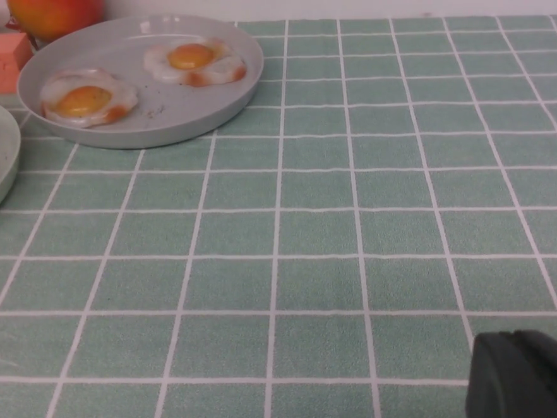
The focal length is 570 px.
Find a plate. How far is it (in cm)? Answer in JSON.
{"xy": [179, 112], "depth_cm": 42.3}
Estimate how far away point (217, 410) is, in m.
0.249
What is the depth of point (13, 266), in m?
0.318
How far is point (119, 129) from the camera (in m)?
0.407
